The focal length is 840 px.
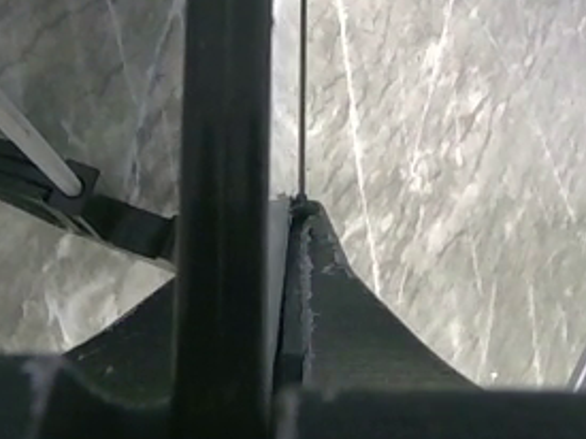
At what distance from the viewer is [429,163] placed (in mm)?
385

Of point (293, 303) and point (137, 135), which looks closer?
point (293, 303)

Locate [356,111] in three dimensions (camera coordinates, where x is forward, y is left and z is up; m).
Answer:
(0.344, -0.027, 0.045)

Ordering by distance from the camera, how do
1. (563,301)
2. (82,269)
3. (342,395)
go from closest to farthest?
(342,395) < (82,269) < (563,301)

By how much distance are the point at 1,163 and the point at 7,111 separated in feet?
0.05

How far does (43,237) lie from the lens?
0.25 meters

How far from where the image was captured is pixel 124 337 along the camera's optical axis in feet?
0.29

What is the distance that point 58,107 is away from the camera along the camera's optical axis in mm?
246

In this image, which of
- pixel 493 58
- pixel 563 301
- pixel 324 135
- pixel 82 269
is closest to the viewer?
pixel 82 269

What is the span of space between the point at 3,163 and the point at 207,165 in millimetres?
176

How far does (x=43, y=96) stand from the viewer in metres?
0.24

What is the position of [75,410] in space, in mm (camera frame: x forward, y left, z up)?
(41, 10, -9)

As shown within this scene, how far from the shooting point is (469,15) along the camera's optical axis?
39.5 cm

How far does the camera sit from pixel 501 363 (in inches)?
17.99

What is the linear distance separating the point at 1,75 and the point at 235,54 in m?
0.18

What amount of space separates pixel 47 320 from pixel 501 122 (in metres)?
0.26

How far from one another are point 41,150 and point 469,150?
9.21 inches

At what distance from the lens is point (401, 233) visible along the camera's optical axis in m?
0.38

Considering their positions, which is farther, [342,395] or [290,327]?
[290,327]

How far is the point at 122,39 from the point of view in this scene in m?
0.26

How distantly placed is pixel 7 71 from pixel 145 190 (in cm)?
6.1

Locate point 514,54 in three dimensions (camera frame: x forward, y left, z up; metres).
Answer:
(0.431, -0.117, 0.087)

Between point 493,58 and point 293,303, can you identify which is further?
point 493,58
